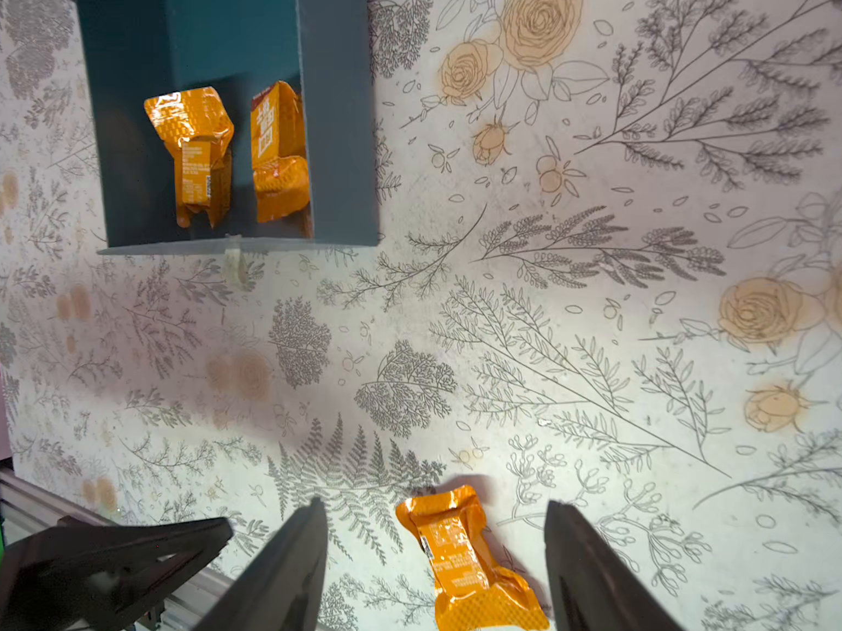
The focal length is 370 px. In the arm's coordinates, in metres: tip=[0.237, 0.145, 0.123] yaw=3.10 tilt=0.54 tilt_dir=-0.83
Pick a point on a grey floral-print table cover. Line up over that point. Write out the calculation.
Grey floral-print table cover: pixel (644, 319)
Going straight down, the gripper lands at: (517, 400)
Error right in the picture ≈ 0.059 m
Error up in the picture ≈ 0.045 m
Picture right, in the arm's axes = (cos(yaw), sin(yaw)) = (cos(3.10), sin(3.10)) = (-0.999, 0.042)
Picture up, in the arm's axes = (-sin(yaw), cos(yaw)) = (-0.042, -0.999)
Move = error right × picture right + error up × picture up = 0.059 × (-0.999, 0.042) + 0.045 × (-0.042, -0.999) = (-0.061, -0.042) m
Target = tip + move = (0.237, 0.145) + (-0.061, -0.042) = (0.176, 0.103) m
Distance to move = √((-0.061)² + (-0.042)²) = 0.074 m
Lined up to begin with (within 0.02 m)? 0.074 ≥ 0.02, so no
